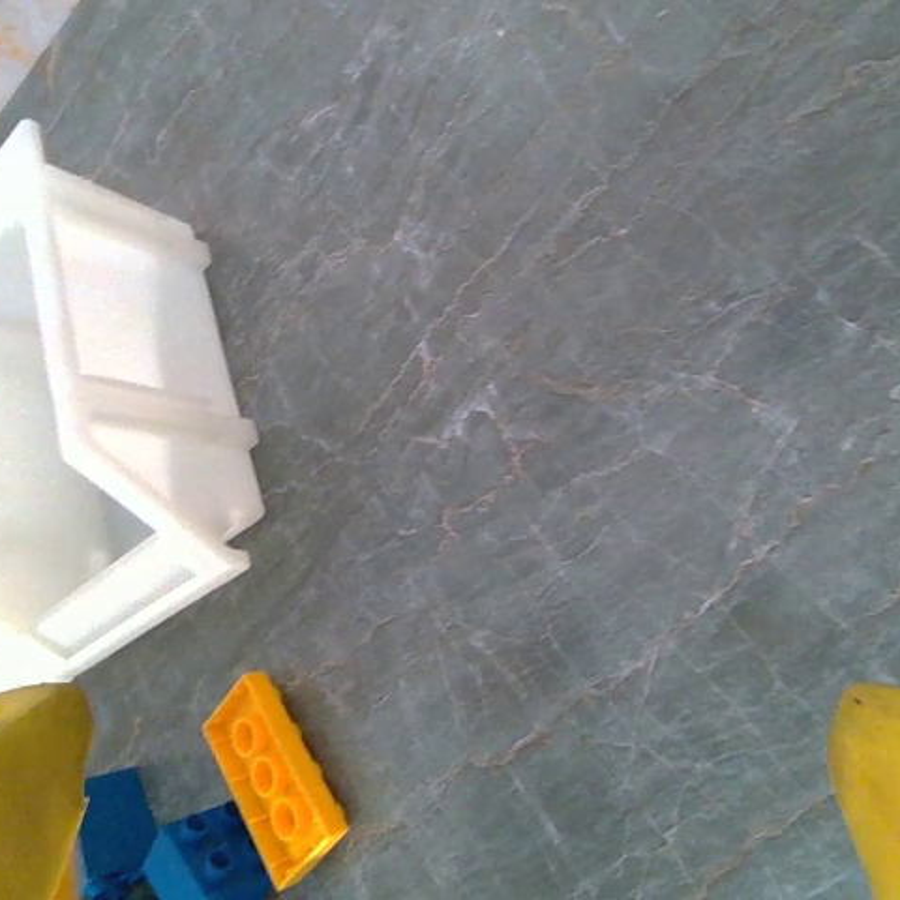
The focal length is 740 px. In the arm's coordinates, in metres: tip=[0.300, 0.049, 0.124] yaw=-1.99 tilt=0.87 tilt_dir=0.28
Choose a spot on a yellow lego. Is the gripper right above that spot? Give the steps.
Yellow lego: at (295, 820)
Going straight down, the gripper lands at: (730, 648)
Offset right in the image ≈ -0.138 m
Offset up in the image ≈ -0.063 m
Image right, in the arm's axes = (cos(yaw), sin(yaw)) = (cos(-1.99), sin(-1.99)) = (-0.407, -0.913)
Image up, in the arm's axes = (-sin(yaw), cos(yaw)) = (0.913, -0.407)
Move = offset right × image right + offset up × image up = -0.138 × (-0.407, -0.913) + (-0.063) × (0.913, -0.407) = (-0.001, 0.152) m
New position = tip + move = (0.300, 0.049) + (-0.001, 0.152) = (0.299, 0.201) m
Length of the move = √((-0.001)² + 0.152²) = 0.152 m
Lined up (within 0.02 m)? 0.152 ≥ 0.02, so no
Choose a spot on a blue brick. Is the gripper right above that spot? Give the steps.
Blue brick: at (203, 857)
Going straight down, the gripper lands at: (730, 648)
Offset right in the image ≈ -0.170 m
Offset up in the image ≈ -0.077 m
Image right, in the arm's axes = (cos(yaw), sin(yaw)) = (cos(-1.99), sin(-1.99)) = (-0.407, -0.913)
Image up, in the arm's axes = (-sin(yaw), cos(yaw)) = (0.913, -0.407)
Move = offset right × image right + offset up × image up = -0.170 × (-0.407, -0.913) + (-0.077) × (0.913, -0.407) = (-0.001, 0.187) m
New position = tip + move = (0.300, 0.049) + (-0.001, 0.187) = (0.299, 0.236) m
Length of the move = √((-0.001)² + 0.187²) = 0.187 m
Lined up (within 0.02 m)? 0.187 ≥ 0.02, so no
